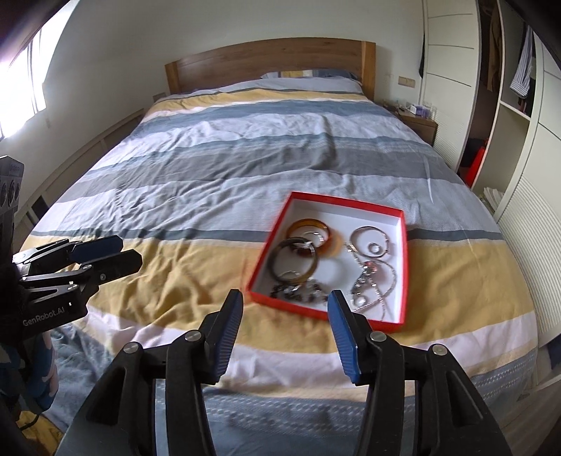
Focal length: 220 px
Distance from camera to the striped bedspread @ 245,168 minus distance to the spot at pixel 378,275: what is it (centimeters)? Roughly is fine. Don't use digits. twenty-two centimetres
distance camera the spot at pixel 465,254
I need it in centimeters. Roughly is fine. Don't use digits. twenty-nine centimetres
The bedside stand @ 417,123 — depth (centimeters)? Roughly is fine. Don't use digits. one hundred twenty-eight centimetres
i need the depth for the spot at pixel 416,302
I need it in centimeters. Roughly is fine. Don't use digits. twenty-five centimetres
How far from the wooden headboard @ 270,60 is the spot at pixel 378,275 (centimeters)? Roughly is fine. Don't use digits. one hundred eighty-four centimetres
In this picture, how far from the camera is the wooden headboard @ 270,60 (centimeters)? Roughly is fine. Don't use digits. one hundred thirty-two centimetres
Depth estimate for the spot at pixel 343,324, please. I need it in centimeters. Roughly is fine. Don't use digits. nine centimetres
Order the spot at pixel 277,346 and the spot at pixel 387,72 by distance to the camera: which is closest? the spot at pixel 277,346
